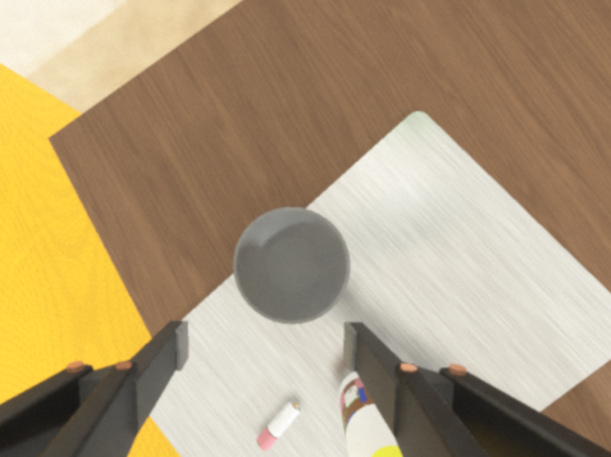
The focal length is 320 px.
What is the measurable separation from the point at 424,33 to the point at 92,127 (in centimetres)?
34.4

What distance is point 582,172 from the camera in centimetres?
30.8

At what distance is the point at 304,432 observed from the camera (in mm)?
288

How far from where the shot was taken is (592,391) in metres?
0.29

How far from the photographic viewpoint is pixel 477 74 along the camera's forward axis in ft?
1.04

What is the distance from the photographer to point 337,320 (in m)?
0.30

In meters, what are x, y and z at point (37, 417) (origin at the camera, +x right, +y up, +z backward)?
(-0.069, -0.049, -0.070)

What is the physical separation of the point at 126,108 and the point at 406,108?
0.28 meters

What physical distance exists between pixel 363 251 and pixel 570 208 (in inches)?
6.93

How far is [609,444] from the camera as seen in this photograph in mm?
286

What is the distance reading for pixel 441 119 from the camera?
31.5 cm

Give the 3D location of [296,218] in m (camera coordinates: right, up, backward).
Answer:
(-0.010, 0.008, -0.284)

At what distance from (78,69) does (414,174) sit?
44.6cm

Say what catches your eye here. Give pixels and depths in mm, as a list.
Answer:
- bowl [291,265]: 299 mm
- bottle [375,448]: 193 mm
- battery [278,425]: 275 mm

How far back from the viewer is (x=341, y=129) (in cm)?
31.6
